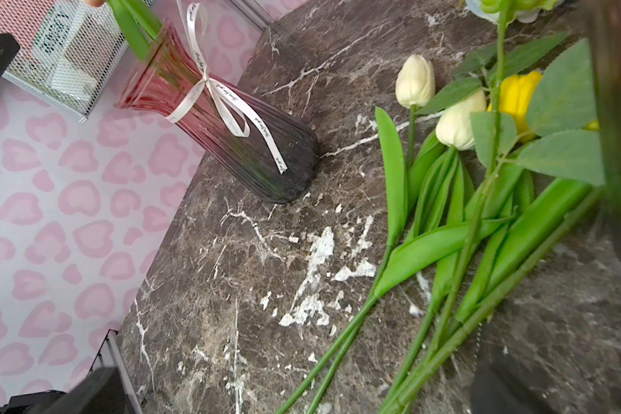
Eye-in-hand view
Along the approach axis only, how far from the fingertips to the ribbon vase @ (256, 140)?
1) 30.1 centimetres
2) 57.2 centimetres
-> 1
Under 50 centimetres from my fingertips to the flower @ (417, 87)?
1) No
2) Yes
-> 2
Is the closest approach of the TCP's axis to the ribbon vase within 4 centimetres?
1) No
2) Yes
-> 1
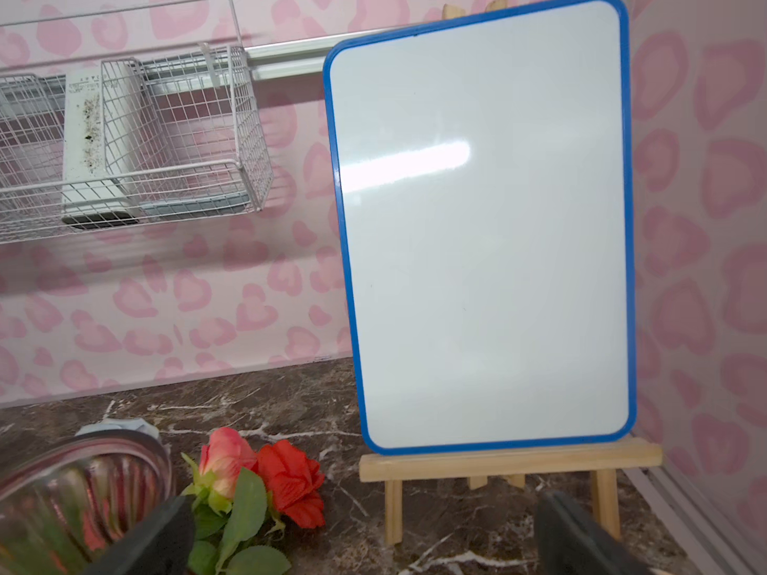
Along the approach axis only, how far from the fingertips to the red rose @ (293, 478)?
1) 60.4 centimetres
2) 9.1 centimetres
3) 32.2 centimetres
4) 17.1 centimetres
-> 4
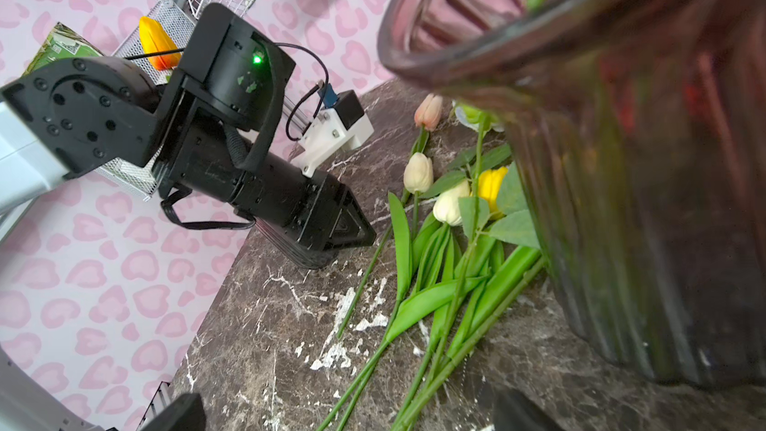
Along the approach axis only, how far from the fingertips to the flower @ (445, 211)?
1) 12.0 centimetres
2) 6.5 centimetres
3) 21.9 centimetres
-> 3
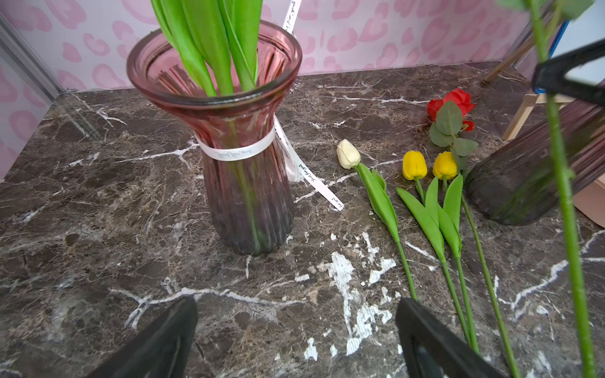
Along the approach axis only, how far from the fingertips to the flower @ (414, 164)?
1) 43.1 centimetres
2) 25.3 centimetres
-> 2
